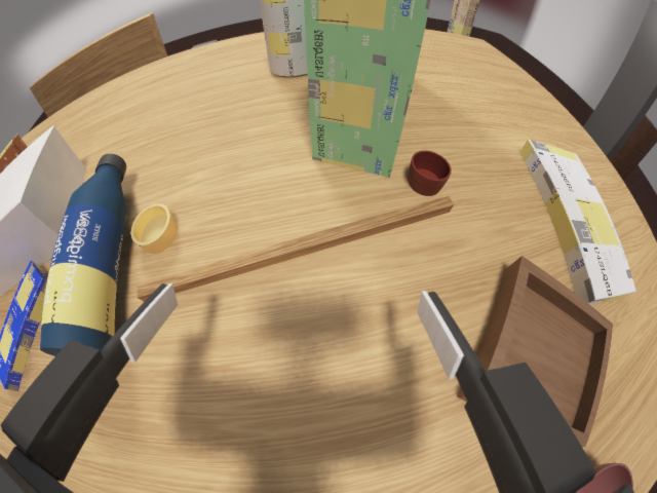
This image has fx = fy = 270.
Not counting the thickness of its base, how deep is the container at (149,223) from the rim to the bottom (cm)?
1.2
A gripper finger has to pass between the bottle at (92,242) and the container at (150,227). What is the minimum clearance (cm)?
0.9
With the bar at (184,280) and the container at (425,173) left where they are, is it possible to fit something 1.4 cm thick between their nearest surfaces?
no
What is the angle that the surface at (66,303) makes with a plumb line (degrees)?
59
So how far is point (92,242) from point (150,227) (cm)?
5.4
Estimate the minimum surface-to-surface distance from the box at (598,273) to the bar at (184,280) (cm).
11.5
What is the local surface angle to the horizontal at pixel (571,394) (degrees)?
0
